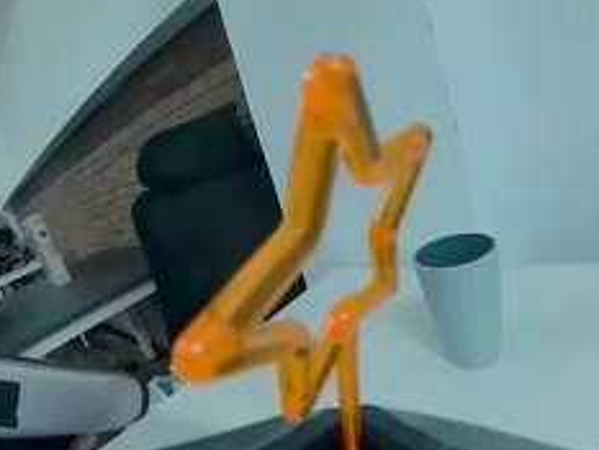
> The cup — how wide is it in reality? (Unit: cm) Digits only.
6.5
> Need depth of the cup from the camera. (Unit: cm) Digits only.
32.5
> longest dimension the cup
(Unit: cm) Digits only.
13.0
